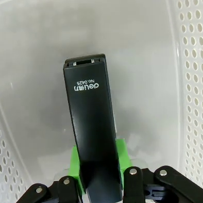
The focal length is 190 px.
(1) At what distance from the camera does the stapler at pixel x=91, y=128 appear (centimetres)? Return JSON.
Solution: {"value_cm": 12.0}
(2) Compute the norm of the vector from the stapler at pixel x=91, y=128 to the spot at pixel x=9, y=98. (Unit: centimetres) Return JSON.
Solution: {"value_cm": 9.1}
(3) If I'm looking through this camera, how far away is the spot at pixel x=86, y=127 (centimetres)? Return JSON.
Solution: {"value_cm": 12.0}
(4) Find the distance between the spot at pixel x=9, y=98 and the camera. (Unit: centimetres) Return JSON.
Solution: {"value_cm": 16.0}
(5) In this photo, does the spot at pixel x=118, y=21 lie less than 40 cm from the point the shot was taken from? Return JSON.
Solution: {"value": true}
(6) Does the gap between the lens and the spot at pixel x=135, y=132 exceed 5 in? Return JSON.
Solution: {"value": true}
